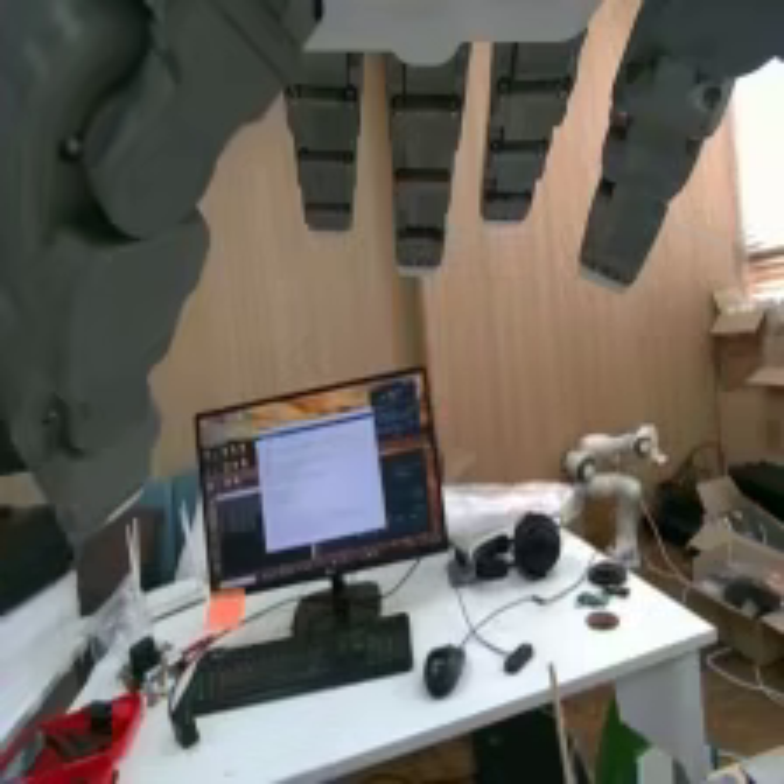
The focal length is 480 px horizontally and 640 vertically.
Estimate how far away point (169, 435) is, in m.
2.500
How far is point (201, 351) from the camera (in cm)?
252.0
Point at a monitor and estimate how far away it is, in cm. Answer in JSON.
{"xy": [334, 484], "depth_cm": 106.3}
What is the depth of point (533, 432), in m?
2.675
